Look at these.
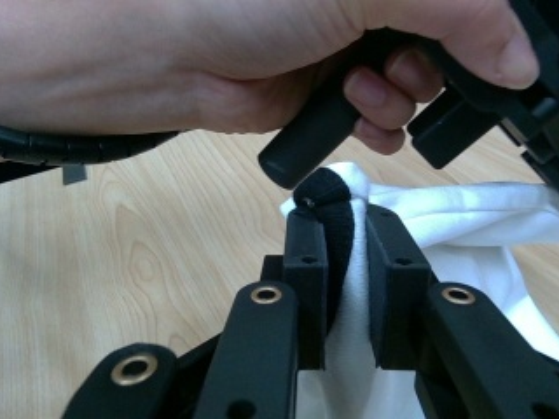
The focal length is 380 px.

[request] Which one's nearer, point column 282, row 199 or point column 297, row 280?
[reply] point column 297, row 280
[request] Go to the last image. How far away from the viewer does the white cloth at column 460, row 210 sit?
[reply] 14.6 cm
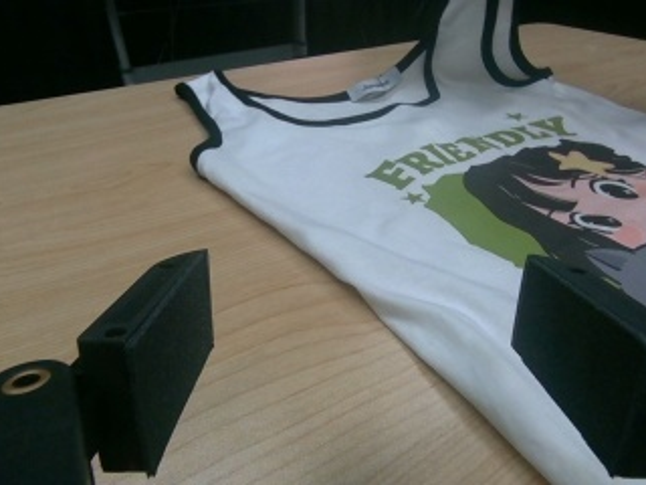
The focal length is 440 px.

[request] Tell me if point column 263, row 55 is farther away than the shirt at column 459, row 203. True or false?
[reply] true
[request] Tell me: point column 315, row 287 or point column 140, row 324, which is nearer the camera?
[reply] point column 140, row 324
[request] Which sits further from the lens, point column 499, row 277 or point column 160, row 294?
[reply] point column 499, row 277
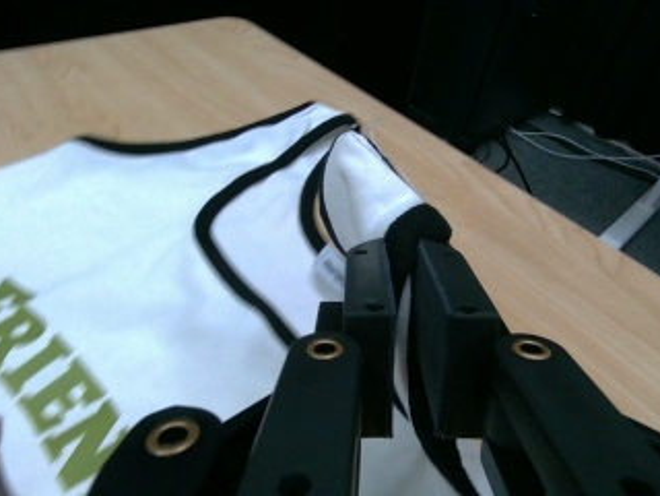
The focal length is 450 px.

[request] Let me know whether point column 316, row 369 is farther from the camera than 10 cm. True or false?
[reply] false
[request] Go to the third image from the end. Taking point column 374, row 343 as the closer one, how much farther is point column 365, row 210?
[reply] 2.1 cm
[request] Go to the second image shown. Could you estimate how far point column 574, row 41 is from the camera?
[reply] 57.4 cm
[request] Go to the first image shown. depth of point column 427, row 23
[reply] 11.0 cm
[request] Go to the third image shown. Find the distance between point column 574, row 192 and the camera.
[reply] 152.9 cm
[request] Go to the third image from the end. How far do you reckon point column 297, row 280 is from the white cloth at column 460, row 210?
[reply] 9.9 cm
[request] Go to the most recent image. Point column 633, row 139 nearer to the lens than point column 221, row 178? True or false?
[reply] false
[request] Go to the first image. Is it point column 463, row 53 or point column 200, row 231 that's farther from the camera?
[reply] point column 200, row 231
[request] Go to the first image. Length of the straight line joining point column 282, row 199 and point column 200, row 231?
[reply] 7.8 cm
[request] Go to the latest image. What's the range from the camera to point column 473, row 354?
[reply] 7.0 cm
